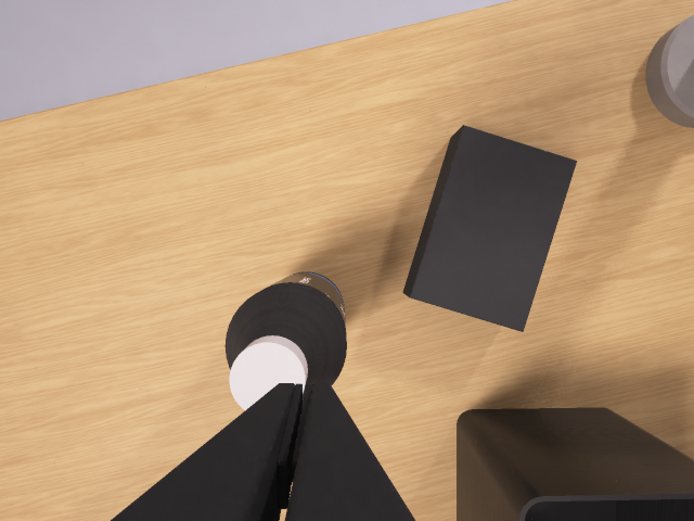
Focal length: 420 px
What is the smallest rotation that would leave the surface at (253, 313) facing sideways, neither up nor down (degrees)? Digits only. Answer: 27
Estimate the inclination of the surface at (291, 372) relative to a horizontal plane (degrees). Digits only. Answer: 0
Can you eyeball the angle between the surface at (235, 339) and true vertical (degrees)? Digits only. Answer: 27
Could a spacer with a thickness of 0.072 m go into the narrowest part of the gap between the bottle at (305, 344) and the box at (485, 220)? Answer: no
